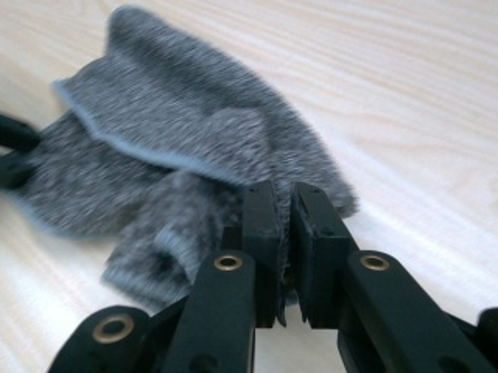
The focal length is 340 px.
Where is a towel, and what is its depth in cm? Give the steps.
Position in the image: (179, 131)
Endpoints: (119, 237), (261, 81)
Span in pixels = √((261 − 119)² + (237 − 81)²) = 211 px
Actual span ≈ 12.1 cm
Depth = focal length × actual span ÷ span in pixels = 340 × 12.1 ÷ 211 = 19.5 cm
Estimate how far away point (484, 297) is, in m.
0.156
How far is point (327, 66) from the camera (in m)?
0.238
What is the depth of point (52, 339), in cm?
16.3
